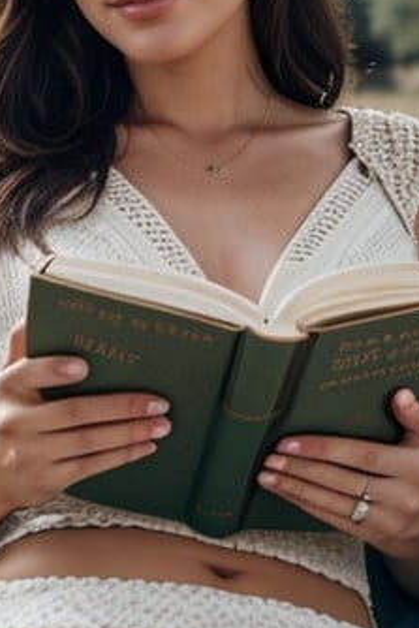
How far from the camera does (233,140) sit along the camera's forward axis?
226 cm

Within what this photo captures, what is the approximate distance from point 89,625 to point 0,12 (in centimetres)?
93

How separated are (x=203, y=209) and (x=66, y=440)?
508mm

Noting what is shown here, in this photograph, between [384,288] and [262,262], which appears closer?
[384,288]

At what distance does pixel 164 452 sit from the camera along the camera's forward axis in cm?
173

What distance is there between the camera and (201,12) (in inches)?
80.7

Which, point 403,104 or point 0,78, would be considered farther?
point 403,104

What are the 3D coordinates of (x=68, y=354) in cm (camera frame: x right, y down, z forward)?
(-13, 4, 163)

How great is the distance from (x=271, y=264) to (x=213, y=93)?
33 centimetres

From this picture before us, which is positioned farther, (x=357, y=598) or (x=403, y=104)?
(x=403, y=104)

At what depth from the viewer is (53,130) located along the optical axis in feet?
7.24

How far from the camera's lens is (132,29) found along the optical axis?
2029mm

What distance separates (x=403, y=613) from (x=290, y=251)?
1.74 ft

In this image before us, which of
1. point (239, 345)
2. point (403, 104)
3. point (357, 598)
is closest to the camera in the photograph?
point (239, 345)

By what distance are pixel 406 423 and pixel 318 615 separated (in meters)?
0.22

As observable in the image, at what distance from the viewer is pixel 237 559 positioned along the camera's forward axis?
1838mm

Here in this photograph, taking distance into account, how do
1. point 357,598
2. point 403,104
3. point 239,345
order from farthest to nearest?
point 403,104
point 357,598
point 239,345

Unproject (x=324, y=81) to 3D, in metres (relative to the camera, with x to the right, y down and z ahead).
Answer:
(0.16, -0.32, 2.41)

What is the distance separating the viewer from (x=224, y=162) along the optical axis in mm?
2211

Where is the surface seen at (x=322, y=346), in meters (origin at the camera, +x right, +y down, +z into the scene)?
(0.10, 0.03, 1.60)

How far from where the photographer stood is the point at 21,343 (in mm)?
1690

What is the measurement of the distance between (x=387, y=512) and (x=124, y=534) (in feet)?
0.90

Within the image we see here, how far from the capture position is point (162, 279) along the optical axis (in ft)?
5.19
